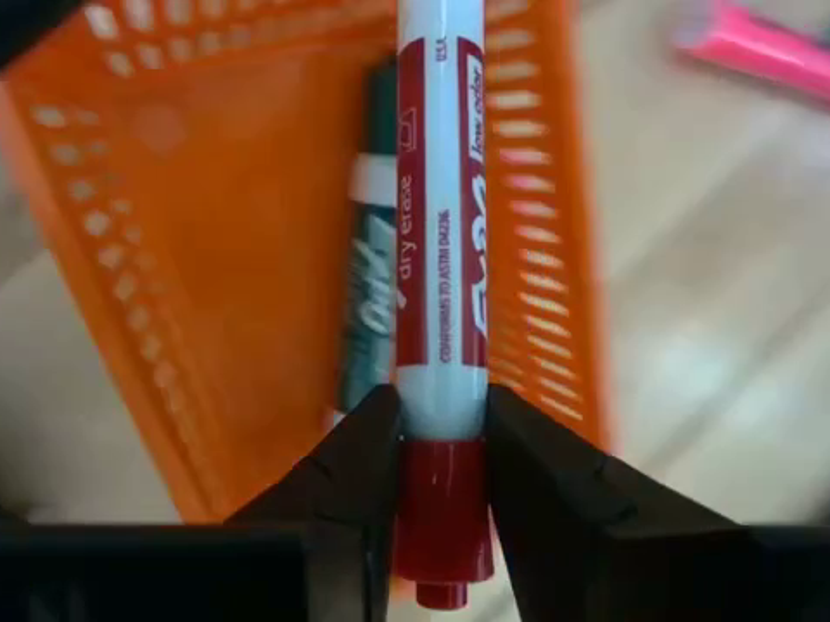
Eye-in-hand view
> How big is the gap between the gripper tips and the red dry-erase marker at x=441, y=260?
roughly 3.3 cm
